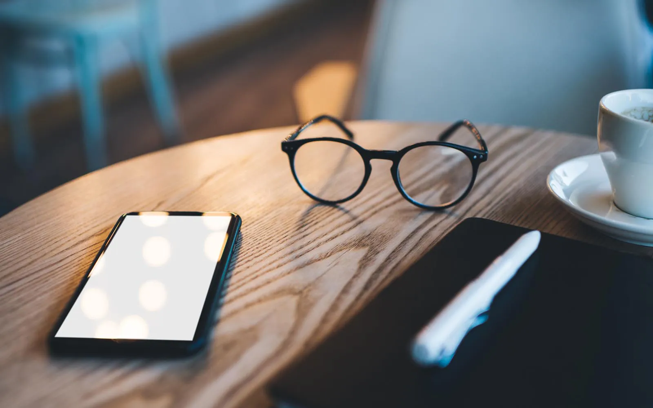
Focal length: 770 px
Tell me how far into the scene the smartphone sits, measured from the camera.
Approximately 44.1 cm.
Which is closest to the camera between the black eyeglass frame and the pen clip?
The pen clip.
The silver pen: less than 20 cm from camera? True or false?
False.
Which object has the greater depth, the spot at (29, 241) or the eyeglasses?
The eyeglasses.
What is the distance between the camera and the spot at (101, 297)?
Approximately 43.2 cm.
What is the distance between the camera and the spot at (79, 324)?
Approximately 41.0 cm.
